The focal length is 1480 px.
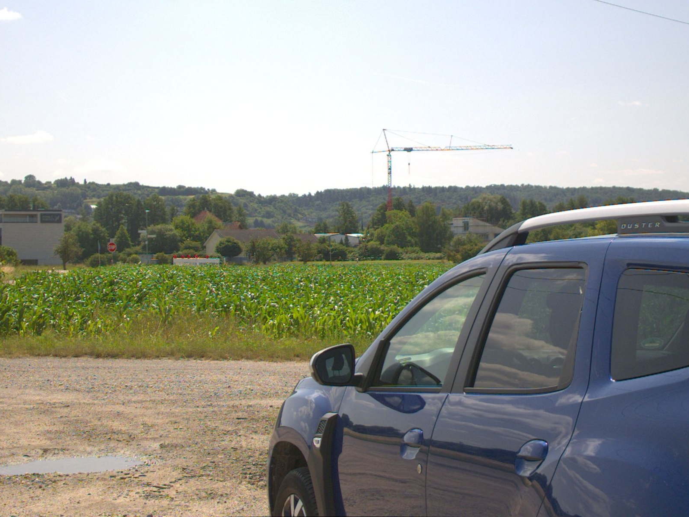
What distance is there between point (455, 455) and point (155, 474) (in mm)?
6267

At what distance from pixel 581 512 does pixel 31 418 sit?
10.7 m

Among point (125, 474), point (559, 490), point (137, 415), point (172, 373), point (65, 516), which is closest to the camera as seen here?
point (559, 490)

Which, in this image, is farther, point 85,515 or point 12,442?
point 12,442

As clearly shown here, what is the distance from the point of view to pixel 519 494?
13.9 feet

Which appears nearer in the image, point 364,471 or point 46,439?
point 364,471

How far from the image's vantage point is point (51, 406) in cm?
1491

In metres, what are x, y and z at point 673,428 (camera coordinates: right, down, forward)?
(0.79, 0.41, 3.57)

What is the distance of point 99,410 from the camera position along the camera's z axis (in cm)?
1440

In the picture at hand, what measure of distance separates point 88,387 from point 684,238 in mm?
13582

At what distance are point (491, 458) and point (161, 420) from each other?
947 centimetres

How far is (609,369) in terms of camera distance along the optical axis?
397 centimetres

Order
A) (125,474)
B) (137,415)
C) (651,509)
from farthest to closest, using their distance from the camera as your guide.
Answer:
(137,415) > (125,474) > (651,509)

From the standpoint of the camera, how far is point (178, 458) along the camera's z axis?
447 inches

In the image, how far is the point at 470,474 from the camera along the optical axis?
4577 millimetres

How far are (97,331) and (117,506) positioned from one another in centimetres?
1496

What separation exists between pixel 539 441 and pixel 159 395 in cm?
1209

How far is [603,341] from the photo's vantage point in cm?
411

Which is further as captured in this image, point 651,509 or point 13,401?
point 13,401

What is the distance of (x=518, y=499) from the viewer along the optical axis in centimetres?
416

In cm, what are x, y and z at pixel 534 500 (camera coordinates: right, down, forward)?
(53, 67, 414)

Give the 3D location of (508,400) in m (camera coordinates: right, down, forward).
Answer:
(0.53, 0.45, 4.78)

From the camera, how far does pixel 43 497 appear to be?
31.3 ft
